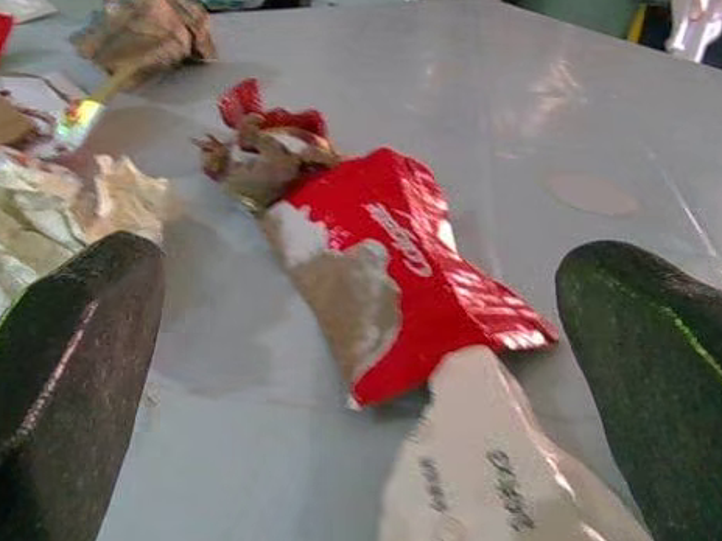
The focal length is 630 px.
Prompt: How far are the flat pale scrap located at (512, 515) and the torn red wrapper located at (411, 268) from each other? [inches]
Response: approx. 3.8 in

Prompt: Taking the flat pale scrap located at (512, 515) as the closer one, how much farther is the surface at (657, 111)? [inches]
Response: approx. 14.0 in

Prompt: what depth is the surface at (129, 31) at
[inches]
Response: approx. 14.5 in

